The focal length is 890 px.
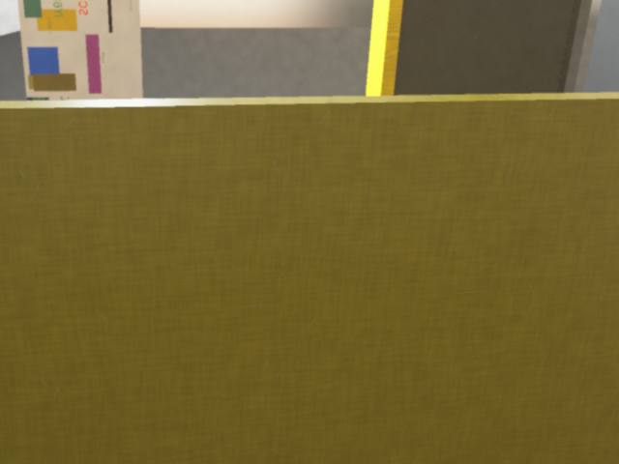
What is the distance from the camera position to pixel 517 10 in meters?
1.275

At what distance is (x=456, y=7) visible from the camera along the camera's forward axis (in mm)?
1308

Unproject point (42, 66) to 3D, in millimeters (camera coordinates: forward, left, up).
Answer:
(2717, 814, 505)

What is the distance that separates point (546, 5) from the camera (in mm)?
1256

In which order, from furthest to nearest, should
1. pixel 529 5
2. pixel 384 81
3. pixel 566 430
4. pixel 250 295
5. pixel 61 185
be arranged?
pixel 384 81, pixel 529 5, pixel 566 430, pixel 250 295, pixel 61 185

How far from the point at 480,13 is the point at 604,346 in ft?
1.676

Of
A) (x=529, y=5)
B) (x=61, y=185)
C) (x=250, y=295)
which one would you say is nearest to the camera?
(x=61, y=185)

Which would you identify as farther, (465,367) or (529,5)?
(529,5)

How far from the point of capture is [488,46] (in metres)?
1.313

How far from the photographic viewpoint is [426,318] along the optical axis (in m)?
1.037

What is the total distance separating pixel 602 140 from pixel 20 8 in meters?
2.101

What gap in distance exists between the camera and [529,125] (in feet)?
3.102

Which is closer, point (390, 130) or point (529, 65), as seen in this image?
point (390, 130)

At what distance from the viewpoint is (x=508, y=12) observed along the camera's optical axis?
128.1cm

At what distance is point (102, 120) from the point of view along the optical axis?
0.849m

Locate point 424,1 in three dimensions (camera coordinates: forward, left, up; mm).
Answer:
(1323, -170, 342)

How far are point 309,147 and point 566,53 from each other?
549mm

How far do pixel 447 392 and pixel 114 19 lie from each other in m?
1.960

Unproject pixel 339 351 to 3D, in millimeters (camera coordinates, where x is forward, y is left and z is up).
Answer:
(1033, -35, -138)

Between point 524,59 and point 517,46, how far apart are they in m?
0.021

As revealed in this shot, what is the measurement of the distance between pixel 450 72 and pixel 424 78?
43 millimetres

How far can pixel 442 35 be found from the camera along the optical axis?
52.49 inches
